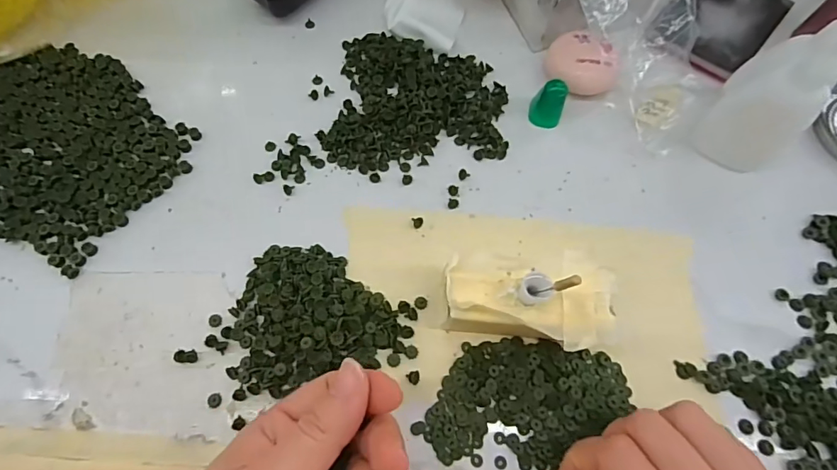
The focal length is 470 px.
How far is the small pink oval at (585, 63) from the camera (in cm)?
31.2
